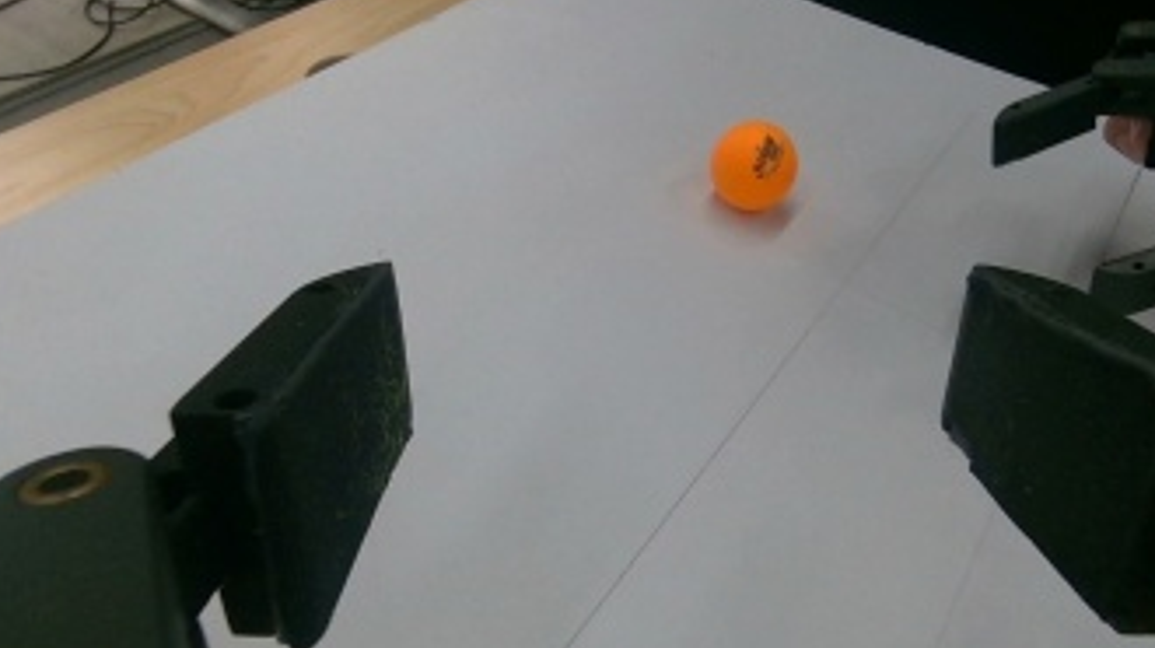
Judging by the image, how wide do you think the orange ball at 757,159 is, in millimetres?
~38 mm.
